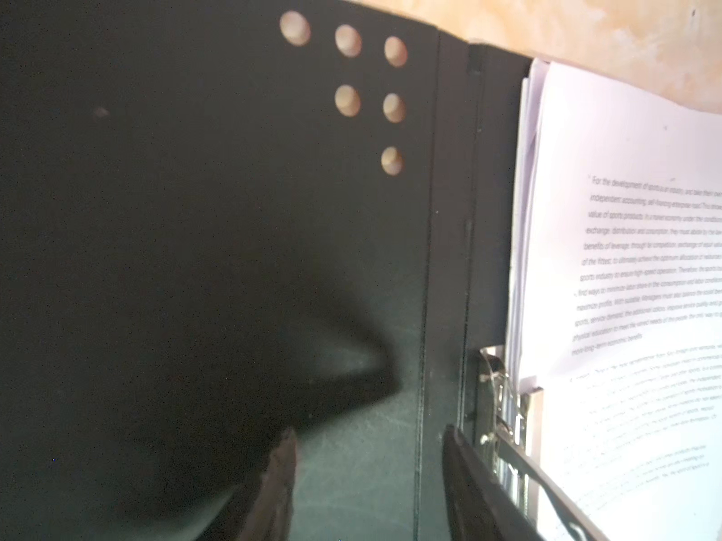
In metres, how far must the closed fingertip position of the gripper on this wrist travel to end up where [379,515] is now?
0.037

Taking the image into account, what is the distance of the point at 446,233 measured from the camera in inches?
4.28

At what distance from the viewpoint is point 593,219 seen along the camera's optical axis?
13.3 cm

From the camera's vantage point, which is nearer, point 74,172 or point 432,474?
point 74,172

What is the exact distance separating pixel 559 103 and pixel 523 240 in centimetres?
5.4

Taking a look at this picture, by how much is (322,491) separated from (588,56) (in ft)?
0.619

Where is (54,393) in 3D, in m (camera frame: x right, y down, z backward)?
(-0.072, 0.027, -0.073)

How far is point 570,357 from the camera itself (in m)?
0.137

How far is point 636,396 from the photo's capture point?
16.2 cm

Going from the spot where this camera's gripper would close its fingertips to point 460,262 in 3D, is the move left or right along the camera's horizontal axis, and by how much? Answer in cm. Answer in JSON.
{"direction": "right", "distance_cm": 3.6}

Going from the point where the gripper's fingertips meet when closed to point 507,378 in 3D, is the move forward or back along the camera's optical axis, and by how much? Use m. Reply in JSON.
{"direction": "forward", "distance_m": 0.029}

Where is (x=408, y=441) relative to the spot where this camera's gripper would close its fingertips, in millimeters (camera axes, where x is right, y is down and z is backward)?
(16, 8, -17)

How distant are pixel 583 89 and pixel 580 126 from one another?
14mm

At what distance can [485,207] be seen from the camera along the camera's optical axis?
114mm

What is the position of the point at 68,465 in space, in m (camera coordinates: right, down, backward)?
(-0.071, 0.044, -0.075)

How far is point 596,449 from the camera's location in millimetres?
155

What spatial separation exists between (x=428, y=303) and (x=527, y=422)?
0.071 meters

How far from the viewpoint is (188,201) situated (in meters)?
0.079

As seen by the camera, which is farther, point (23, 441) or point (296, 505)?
point (296, 505)

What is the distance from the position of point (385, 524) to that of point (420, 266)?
0.296ft

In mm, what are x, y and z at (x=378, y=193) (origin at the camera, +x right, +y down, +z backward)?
(6, -23, -98)

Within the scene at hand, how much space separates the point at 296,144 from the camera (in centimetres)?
8.7

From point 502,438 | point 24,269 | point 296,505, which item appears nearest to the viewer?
point 24,269

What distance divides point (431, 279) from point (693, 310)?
183 millimetres

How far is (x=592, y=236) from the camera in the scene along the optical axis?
0.134 meters

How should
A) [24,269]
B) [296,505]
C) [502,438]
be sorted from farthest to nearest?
[502,438], [296,505], [24,269]

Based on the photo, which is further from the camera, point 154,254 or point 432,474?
point 432,474
